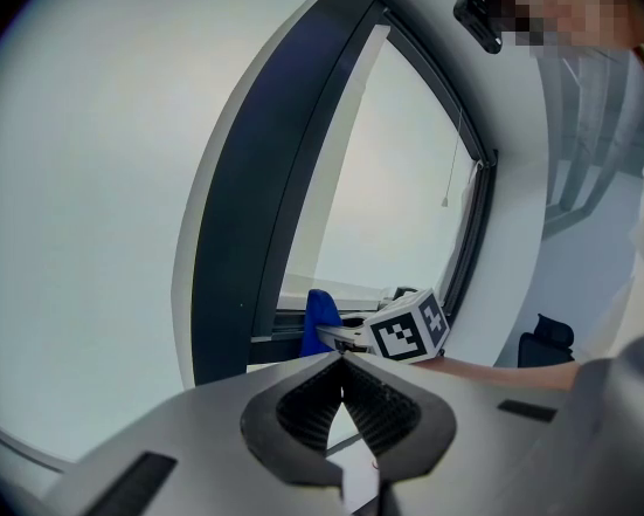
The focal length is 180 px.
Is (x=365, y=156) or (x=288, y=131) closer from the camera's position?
(x=288, y=131)

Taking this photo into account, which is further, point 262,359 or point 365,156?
point 365,156

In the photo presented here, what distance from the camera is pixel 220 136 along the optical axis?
7.74 inches

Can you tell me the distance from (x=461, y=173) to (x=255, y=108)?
0.81 meters

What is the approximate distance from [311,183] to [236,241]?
0.20 m

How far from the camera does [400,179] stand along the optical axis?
1.386 feet

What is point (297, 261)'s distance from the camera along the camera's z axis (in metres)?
0.35

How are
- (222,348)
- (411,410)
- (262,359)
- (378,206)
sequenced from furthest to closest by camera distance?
1. (378,206)
2. (262,359)
3. (222,348)
4. (411,410)

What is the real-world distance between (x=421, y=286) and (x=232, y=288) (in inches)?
25.49

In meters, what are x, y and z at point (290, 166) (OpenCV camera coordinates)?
(-0.038, -0.106, 0.194)

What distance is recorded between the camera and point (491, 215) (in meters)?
0.60

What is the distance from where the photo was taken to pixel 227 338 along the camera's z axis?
201 mm

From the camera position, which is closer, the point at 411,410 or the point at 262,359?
the point at 411,410

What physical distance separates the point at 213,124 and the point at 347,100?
0.885ft

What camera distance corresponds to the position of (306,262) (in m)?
0.36

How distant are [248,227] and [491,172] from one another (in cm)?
105.4

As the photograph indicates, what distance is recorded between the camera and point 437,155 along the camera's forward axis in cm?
47.5

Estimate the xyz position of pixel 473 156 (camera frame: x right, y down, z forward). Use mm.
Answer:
(688, -485, 585)

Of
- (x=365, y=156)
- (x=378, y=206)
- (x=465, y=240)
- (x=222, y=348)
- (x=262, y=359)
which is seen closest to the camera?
(x=222, y=348)

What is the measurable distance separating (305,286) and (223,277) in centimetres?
20.3

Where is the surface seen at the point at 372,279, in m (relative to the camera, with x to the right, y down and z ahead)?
(0.136, 0.057, 0.465)

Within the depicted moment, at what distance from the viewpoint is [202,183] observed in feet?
0.68

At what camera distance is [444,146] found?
48.6 cm
